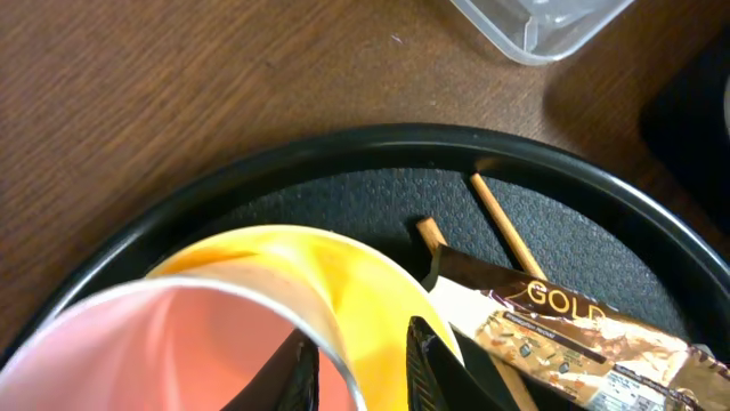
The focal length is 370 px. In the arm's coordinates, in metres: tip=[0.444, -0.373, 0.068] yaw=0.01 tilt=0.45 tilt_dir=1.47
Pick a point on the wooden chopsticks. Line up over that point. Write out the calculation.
Wooden chopsticks: at (509, 233)
Spot straight below the gripper: (356, 296)
Error right in the image ≈ 0.068 m
Error up in the image ≈ 0.022 m
Image right, in the arm's axes = (cos(yaw), sin(yaw)) = (cos(0.01), sin(0.01)) = (1.000, 0.010)
Image up, in the arm's axes = (-sin(yaw), cos(yaw)) = (-0.010, 1.000)
Move = error right × image right + error up × image up = 0.068 × (1.000, 0.010) + 0.022 × (-0.010, 1.000) = (0.068, 0.023) m
New position = tip + move = (0.444, -0.373) + (0.068, 0.023) = (0.512, -0.350) m
Length of the move = √(0.068² + 0.023²) = 0.072 m
Already lined up (within 0.02 m)? 0.072 ≥ 0.02, so no
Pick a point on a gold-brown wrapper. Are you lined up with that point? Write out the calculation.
Gold-brown wrapper: at (570, 331)
Spot straight below the gripper: (356, 296)
Error right in the image ≈ 0.079 m
Error up in the image ≈ -0.012 m
Image right, in the arm's axes = (cos(yaw), sin(yaw)) = (cos(0.01), sin(0.01)) = (1.000, 0.010)
Image up, in the arm's axes = (-sin(yaw), cos(yaw)) = (-0.010, 1.000)
Move = error right × image right + error up × image up = 0.079 × (1.000, 0.010) + (-0.012) × (-0.010, 1.000) = (0.079, -0.011) m
New position = tip + move = (0.444, -0.373) + (0.079, -0.011) = (0.523, -0.384) m
Length of the move = √(0.079² + (-0.011)²) = 0.080 m
Lined up (within 0.02 m)? 0.080 ≥ 0.02, so no
